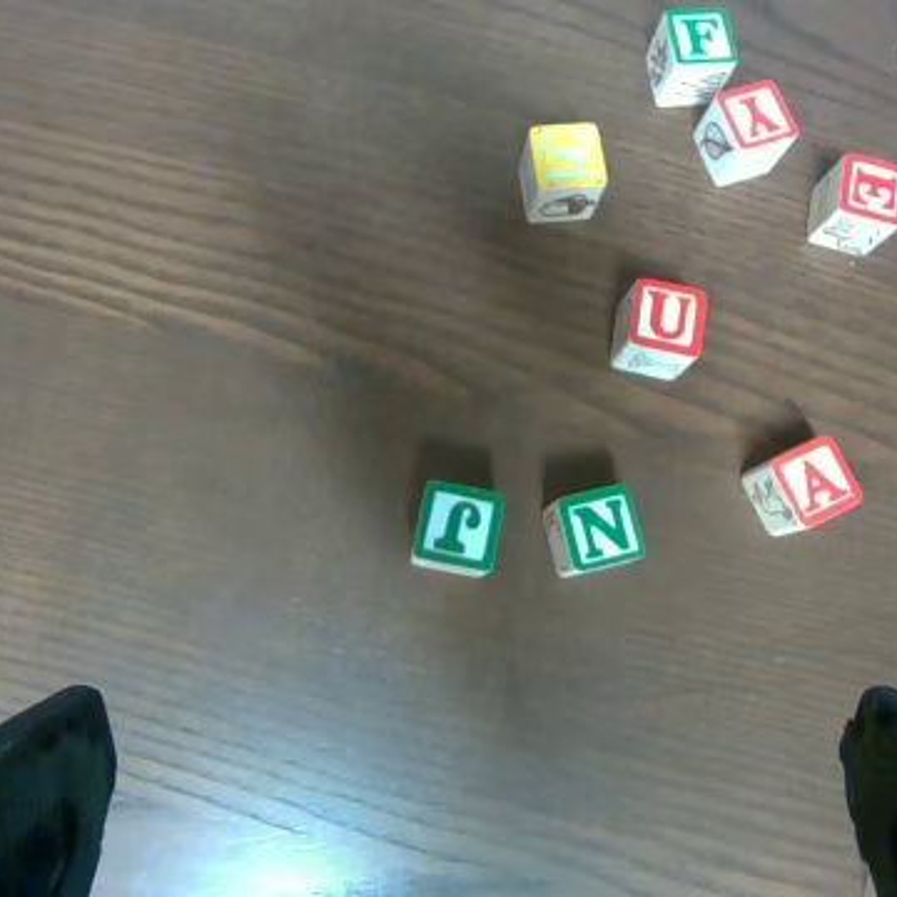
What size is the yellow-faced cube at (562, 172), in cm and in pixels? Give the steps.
True size ≈ 4.0 cm
Endpoints: (560, 126), (566, 221)
Apparent size = √((566 - 560)² + (221 - 126)²) = 95 px
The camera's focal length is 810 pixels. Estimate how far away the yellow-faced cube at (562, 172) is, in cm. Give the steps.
Depth = focal length × true size / apparent size = 810 × 4.0 / 95 = 34.1 cm
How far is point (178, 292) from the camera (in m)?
0.348
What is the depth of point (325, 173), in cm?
36.8
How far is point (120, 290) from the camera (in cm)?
34.5
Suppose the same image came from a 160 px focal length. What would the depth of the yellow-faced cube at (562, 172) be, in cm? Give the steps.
Depth = focal length × true size / apparent size = 160 × 4.0 / 95 = 6.7 cm
